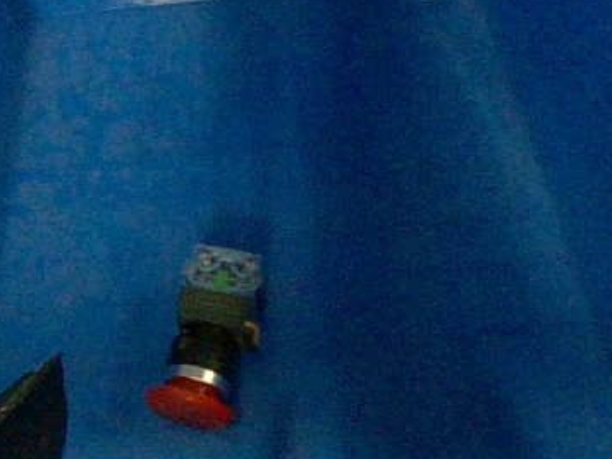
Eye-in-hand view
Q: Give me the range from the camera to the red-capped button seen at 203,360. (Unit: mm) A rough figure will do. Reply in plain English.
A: About 290 millimetres from the camera.
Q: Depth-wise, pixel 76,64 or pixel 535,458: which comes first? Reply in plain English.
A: The nearer one is pixel 535,458.
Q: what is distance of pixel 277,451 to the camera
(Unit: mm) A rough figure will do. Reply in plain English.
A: 303 millimetres.
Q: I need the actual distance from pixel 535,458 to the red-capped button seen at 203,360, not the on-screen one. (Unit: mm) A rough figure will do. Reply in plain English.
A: It's about 149 millimetres.
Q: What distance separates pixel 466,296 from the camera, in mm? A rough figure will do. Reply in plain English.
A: Roughly 346 millimetres.
